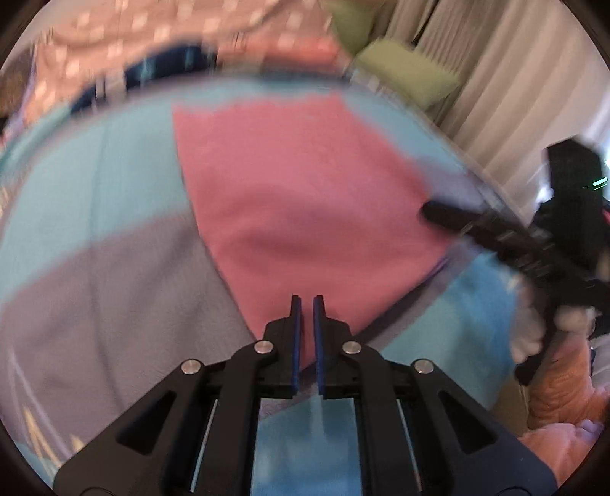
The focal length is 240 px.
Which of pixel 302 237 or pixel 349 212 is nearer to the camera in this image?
pixel 302 237

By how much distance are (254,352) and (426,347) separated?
0.12m

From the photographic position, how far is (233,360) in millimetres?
69

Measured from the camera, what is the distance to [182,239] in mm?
141

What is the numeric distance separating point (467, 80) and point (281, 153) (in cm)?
126.5

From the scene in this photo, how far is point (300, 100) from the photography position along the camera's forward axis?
10.40 inches

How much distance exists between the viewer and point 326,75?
15.38 inches

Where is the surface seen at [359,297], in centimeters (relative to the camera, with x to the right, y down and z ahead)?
(3.3, 3.3, 13.5)

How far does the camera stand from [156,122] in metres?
0.20

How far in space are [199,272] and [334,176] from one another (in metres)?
0.13

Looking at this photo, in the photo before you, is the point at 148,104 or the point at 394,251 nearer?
the point at 394,251

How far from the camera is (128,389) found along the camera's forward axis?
0.08 meters

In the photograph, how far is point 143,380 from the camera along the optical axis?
0.09 m

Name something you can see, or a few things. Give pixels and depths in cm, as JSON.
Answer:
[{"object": "pink garment", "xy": [305, 213], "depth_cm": 16.1}]

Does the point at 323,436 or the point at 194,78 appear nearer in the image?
the point at 323,436

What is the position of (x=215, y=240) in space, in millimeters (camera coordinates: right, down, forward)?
(-57, -1, 140)

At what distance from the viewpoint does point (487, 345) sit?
143 millimetres

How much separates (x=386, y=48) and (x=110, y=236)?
4.560 feet
